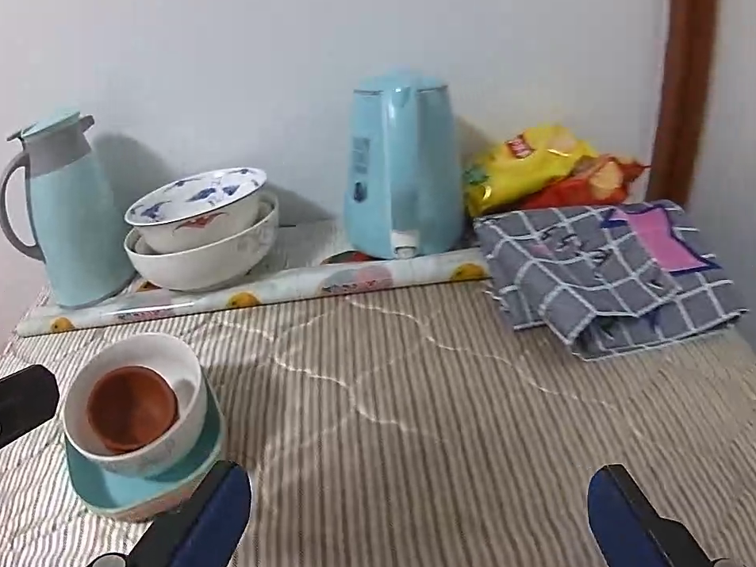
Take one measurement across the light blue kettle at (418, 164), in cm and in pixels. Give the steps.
Physical size ≈ 13.0 cm
Edge pixels: (347, 170), (461, 161)
Size in pixels = √((461 − 347)² + (170 − 161)²) = 114 px
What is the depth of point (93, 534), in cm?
29.9
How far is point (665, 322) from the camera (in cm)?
46.3
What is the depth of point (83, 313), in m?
0.485
